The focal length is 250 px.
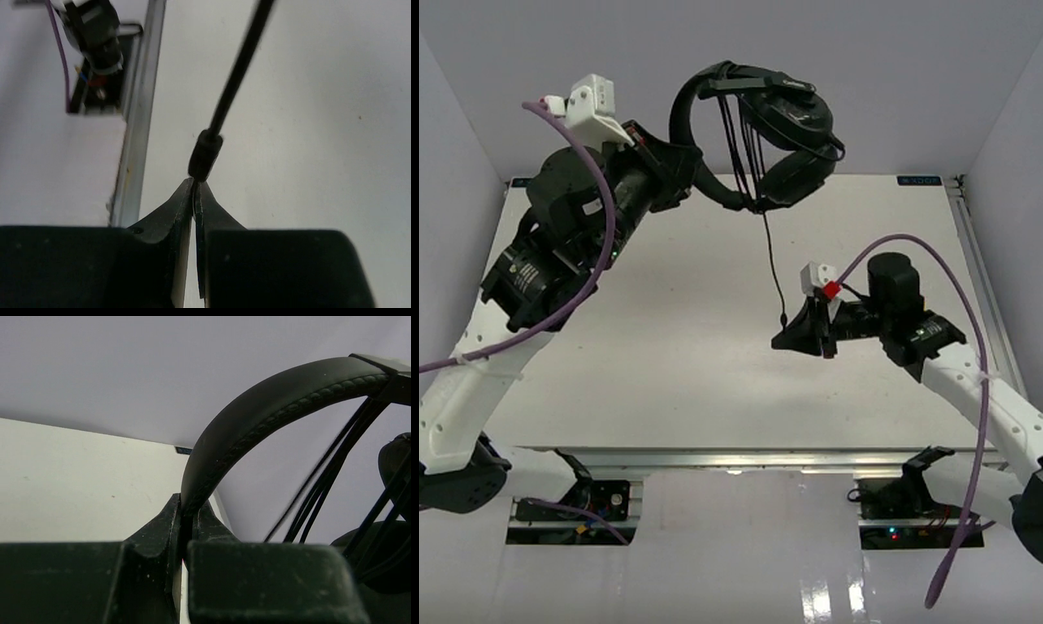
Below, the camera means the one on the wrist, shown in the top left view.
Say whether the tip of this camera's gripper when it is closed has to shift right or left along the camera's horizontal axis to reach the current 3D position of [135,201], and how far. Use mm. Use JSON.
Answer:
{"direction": "left", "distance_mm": 97}

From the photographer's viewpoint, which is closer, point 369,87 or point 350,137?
point 350,137

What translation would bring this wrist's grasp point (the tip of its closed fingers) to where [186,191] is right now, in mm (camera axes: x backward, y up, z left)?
(28, 0, 3)

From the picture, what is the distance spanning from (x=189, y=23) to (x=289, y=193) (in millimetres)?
421

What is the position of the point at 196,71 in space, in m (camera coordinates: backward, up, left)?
(-0.479, 0.166, 0.018)

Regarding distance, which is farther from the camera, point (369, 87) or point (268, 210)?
point (369, 87)

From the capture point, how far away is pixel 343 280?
3.0 centimetres

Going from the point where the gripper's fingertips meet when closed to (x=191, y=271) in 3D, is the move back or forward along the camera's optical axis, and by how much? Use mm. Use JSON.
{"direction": "back", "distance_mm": 96}

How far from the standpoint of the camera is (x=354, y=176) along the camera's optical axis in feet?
1.201

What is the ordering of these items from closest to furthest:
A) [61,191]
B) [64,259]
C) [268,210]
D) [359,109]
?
1. [64,259]
2. [268,210]
3. [61,191]
4. [359,109]

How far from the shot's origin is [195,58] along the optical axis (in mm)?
494

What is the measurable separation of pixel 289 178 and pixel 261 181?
0.041 meters

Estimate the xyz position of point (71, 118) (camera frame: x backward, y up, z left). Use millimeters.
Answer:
(-444, 69, 238)

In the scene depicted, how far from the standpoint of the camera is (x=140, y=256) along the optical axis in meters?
0.041

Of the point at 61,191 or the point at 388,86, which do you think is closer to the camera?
the point at 61,191

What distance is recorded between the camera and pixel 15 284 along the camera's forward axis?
1.15 inches

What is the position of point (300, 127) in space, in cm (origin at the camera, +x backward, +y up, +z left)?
(-40.9, 5.0, -15.4)

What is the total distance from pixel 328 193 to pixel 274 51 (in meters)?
0.294

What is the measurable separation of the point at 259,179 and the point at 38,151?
14.38 inches

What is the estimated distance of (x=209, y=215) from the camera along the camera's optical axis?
90 mm

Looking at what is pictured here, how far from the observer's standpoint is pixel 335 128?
1.326 feet

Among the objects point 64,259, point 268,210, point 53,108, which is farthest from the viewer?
point 53,108

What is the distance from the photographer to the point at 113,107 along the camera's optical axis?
45.1 cm

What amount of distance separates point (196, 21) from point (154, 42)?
0.342ft

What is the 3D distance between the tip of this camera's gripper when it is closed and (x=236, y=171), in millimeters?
237

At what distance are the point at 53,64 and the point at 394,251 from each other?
66.4cm

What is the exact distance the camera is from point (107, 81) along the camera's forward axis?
1.559 feet
